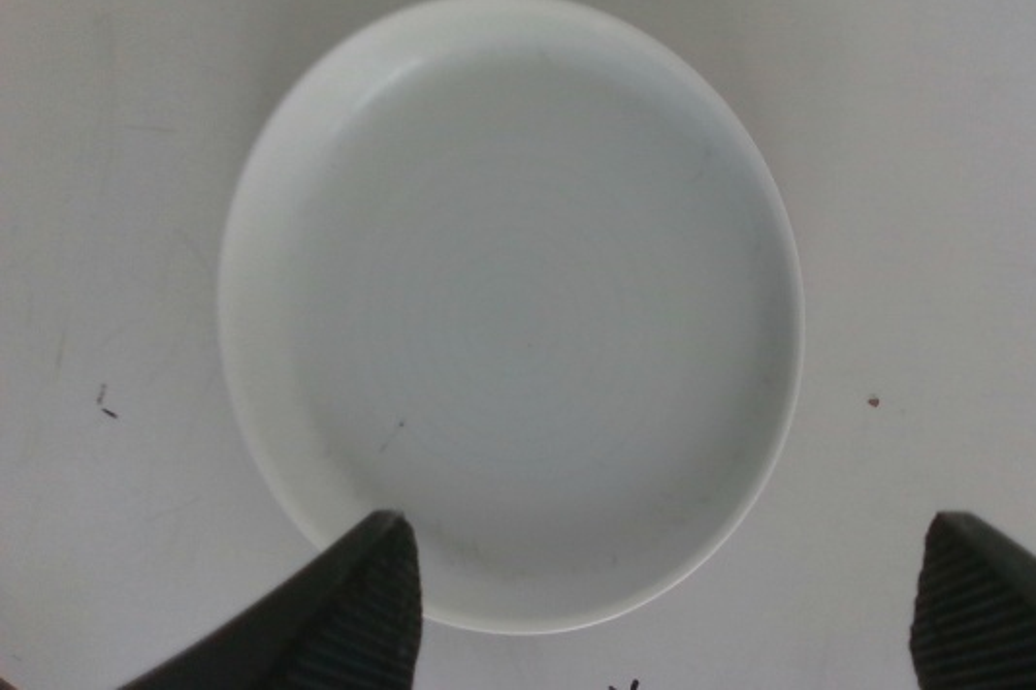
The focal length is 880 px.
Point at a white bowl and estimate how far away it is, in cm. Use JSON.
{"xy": [509, 301], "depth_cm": 28.3}
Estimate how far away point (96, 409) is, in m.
0.301
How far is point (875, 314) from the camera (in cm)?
26.4
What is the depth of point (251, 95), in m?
0.290
